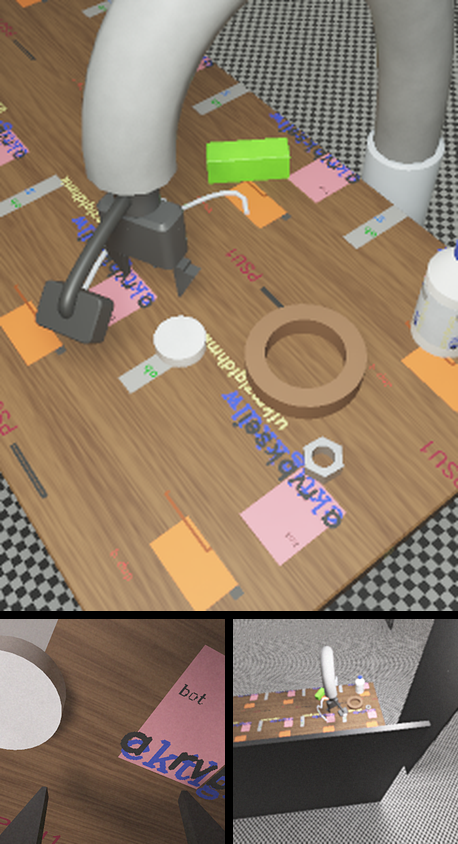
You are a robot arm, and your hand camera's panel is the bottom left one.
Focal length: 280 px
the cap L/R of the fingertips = left
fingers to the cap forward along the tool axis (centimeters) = 1.7
